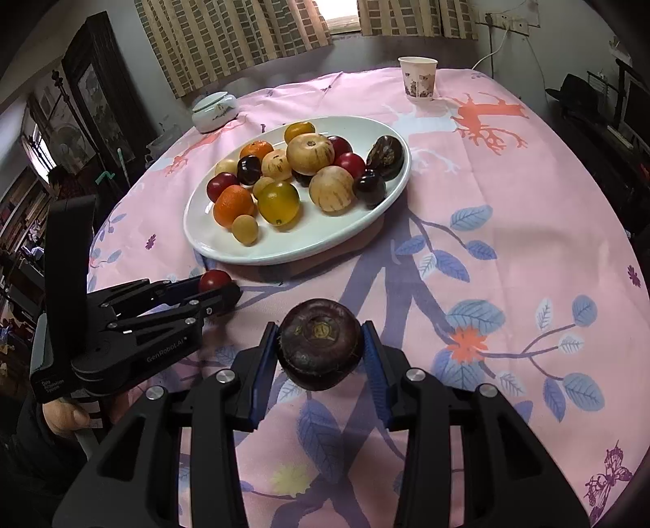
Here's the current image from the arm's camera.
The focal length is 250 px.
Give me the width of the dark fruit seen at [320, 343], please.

The dark fruit seen at [320, 343]: about 0.041 meters.

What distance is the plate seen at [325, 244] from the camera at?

Its depth is about 0.173 meters.

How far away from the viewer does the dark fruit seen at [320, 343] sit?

Maybe 0.104 meters.

